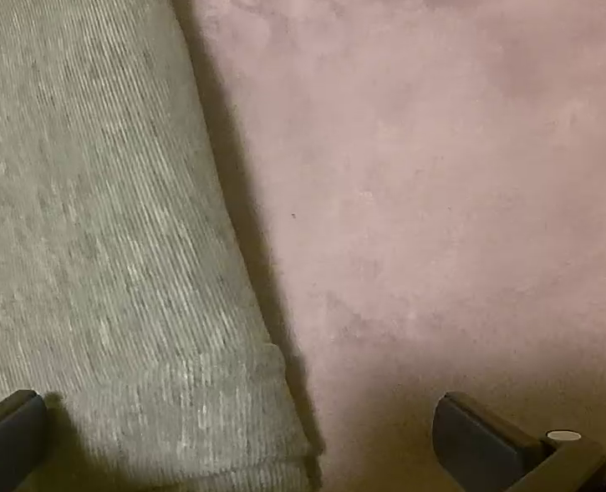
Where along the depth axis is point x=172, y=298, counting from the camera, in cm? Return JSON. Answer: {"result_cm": 15.7}
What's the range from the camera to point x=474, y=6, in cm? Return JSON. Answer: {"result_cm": 27.8}
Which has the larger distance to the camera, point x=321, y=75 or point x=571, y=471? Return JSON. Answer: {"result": "point x=321, y=75"}
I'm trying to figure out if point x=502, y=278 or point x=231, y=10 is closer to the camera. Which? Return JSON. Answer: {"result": "point x=502, y=278"}
